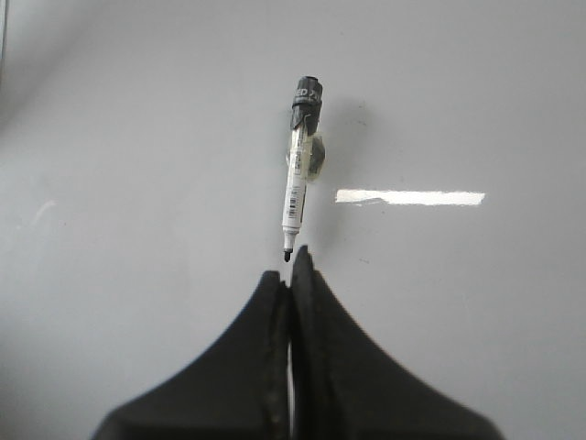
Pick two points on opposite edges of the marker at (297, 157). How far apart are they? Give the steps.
Real size: about 11.6 cm
Opposite edges: (283, 244), (311, 77)
Apparent size = sqrt((311 - 283)^2 + (244 - 77)^2) = 169 px
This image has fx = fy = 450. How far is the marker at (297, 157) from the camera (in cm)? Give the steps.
Distance = focal length * real size / apparent size = 450 * 11.6 / 169 = 30.9 cm
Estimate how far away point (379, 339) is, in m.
0.343
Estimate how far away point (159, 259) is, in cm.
35.3
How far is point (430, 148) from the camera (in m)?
0.357
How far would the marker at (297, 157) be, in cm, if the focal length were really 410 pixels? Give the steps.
Distance = focal length * real size / apparent size = 410 * 11.6 / 169 = 28.1 cm
